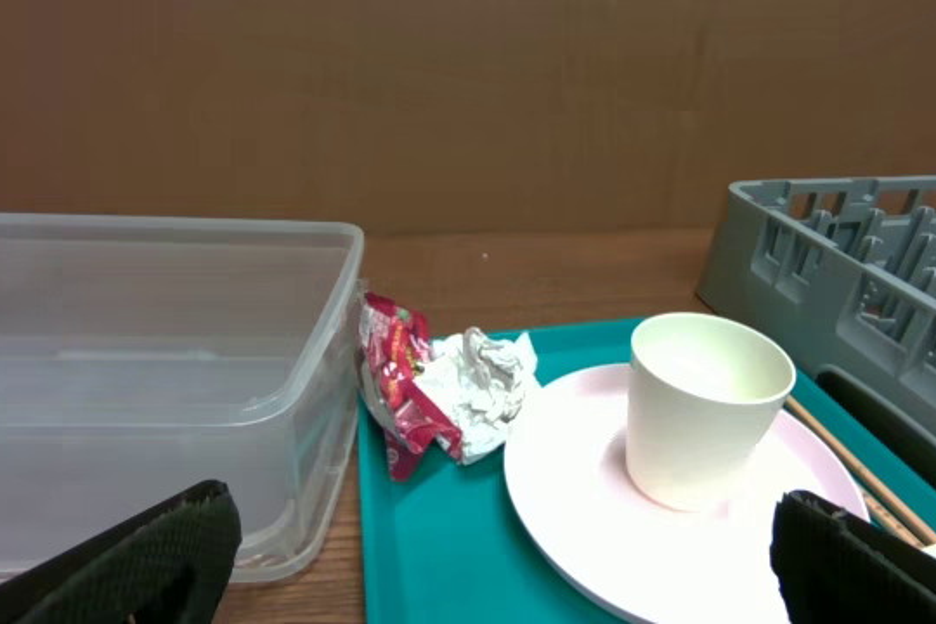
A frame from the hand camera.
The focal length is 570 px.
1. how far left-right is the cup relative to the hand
111 millimetres to the right
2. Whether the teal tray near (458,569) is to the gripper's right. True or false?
false
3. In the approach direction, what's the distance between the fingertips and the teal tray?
around 114 millimetres
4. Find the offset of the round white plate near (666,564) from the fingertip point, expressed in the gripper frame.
77 millimetres to the right / 155 millimetres down / 119 millimetres forward
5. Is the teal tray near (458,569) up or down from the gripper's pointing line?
down
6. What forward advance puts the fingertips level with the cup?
around 188 millimetres
